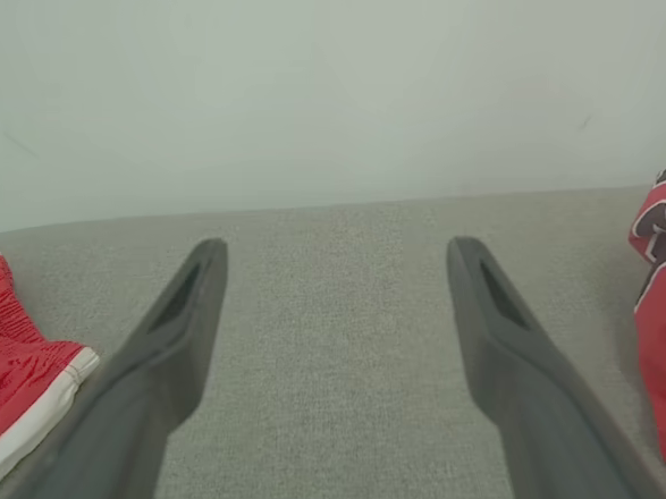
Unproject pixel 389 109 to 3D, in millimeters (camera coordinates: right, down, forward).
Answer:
(57, -140, 544)

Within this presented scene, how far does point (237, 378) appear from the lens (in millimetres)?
279

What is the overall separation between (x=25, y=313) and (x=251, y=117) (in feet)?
0.982

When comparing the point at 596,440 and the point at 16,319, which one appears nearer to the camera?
the point at 596,440

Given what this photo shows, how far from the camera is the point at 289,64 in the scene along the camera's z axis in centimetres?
51.7

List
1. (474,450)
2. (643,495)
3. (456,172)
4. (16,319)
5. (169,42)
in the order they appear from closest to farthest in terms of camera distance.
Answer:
(643,495)
(474,450)
(16,319)
(169,42)
(456,172)

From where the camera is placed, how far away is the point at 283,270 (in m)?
0.355

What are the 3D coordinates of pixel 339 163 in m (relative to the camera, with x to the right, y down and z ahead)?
(0.007, -0.090, 0.573)

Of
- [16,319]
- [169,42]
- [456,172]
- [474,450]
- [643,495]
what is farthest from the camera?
[456,172]

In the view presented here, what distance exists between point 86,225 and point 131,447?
415 millimetres

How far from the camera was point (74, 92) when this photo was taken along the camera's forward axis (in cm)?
52.2

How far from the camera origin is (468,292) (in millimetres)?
95

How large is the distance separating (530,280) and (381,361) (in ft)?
0.369

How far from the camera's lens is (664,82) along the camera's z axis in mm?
540

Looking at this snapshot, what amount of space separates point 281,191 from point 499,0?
0.921 feet

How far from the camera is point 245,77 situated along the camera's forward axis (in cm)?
52.3

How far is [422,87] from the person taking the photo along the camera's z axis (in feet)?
1.754

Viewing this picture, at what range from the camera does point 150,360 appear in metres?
0.078

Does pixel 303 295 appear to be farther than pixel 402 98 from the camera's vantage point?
No

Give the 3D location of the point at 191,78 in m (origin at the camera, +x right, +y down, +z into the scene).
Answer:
(-0.136, -0.164, 0.521)

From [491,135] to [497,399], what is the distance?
521mm

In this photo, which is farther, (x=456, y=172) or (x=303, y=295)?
(x=456, y=172)

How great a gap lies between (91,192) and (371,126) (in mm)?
304
